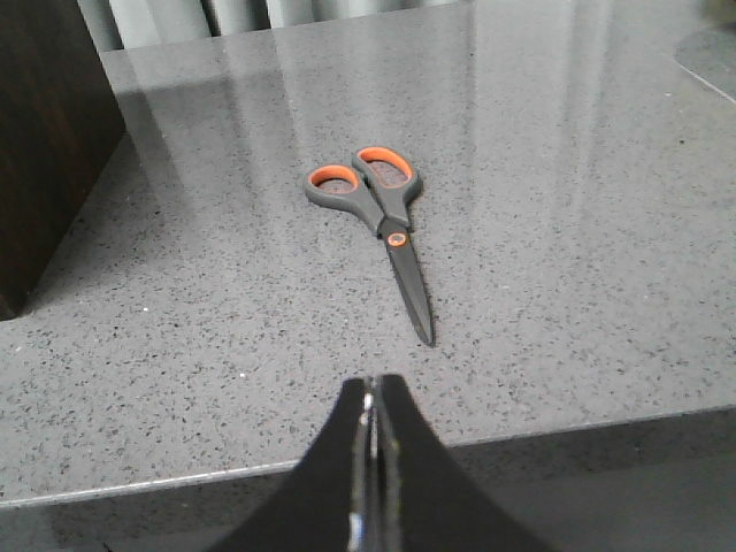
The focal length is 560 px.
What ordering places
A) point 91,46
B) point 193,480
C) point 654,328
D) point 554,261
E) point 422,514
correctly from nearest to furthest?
point 422,514 → point 193,480 → point 654,328 → point 554,261 → point 91,46

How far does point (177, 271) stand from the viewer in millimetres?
350

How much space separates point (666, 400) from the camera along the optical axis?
0.792ft

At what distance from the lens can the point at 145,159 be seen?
47.7cm

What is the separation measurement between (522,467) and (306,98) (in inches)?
16.14

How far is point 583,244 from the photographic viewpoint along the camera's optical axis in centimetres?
32.8

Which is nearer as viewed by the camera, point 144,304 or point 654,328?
point 654,328

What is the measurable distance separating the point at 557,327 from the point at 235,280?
184 mm

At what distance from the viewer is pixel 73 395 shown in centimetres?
28.0

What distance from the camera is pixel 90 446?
255mm

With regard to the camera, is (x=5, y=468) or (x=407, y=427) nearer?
(x=407, y=427)

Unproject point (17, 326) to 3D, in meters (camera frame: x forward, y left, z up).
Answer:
(0.325, 0.203, -0.035)

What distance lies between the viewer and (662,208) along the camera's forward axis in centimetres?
34.6

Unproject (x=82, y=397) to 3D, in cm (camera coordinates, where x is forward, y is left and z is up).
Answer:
(27.8, 14.2, -6.5)

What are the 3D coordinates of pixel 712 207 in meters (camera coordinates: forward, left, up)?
(0.342, -0.205, 0.034)

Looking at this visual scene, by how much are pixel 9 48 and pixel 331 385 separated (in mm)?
296

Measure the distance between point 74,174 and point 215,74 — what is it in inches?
10.12

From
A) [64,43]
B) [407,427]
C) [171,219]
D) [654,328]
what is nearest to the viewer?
[407,427]

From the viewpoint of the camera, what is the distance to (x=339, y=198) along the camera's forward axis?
379mm

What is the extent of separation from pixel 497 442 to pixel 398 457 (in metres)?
0.171

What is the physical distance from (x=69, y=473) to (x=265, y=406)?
0.086 meters

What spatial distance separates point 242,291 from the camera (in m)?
0.329

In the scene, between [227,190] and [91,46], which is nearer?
[227,190]
